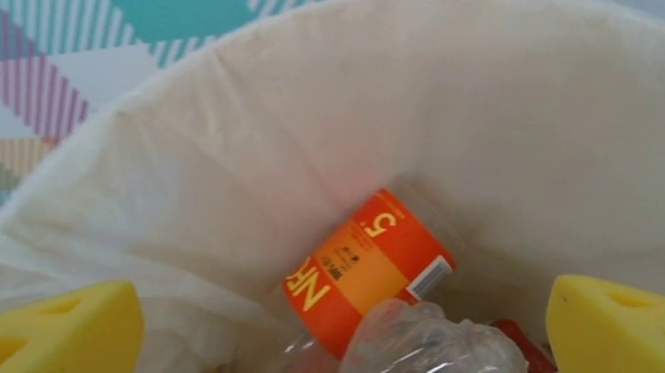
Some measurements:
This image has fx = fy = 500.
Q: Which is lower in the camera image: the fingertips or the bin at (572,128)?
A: The fingertips.
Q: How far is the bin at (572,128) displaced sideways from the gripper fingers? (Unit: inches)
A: Right 3.6 inches.
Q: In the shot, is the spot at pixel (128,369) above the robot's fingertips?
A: No.
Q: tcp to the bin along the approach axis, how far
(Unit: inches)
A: 4.2 inches.
